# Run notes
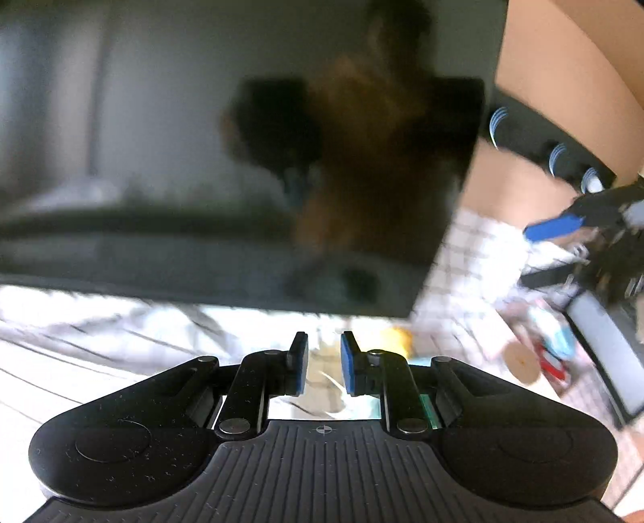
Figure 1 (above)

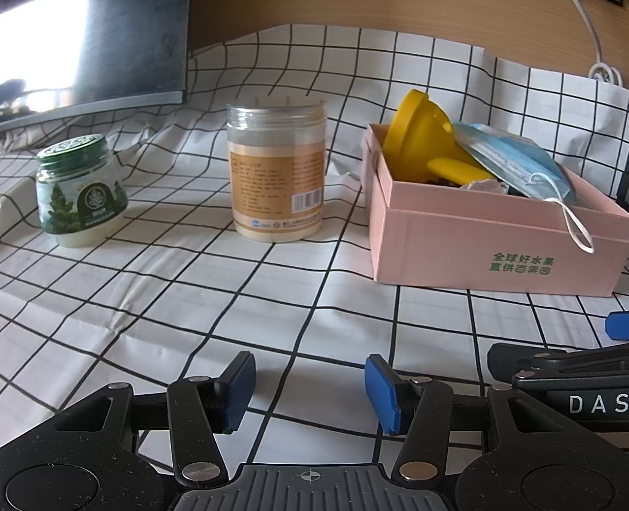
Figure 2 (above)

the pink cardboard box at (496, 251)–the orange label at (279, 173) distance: 0.16 m
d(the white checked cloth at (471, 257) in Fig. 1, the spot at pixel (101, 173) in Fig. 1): 0.51 m
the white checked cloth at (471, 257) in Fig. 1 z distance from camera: 0.46 m
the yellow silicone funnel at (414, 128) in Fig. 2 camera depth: 0.27 m
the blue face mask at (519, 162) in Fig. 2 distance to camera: 0.24 m
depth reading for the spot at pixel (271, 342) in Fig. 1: 0.36 m
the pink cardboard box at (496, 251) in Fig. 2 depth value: 0.21 m
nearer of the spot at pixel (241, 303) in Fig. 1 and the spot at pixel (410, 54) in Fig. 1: the spot at pixel (410, 54) in Fig. 1
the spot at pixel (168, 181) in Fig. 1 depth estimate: 0.21 m
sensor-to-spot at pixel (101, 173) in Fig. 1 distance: 0.19 m
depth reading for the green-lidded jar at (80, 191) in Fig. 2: 0.27 m
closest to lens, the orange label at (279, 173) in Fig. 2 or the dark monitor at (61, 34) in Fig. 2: the orange label
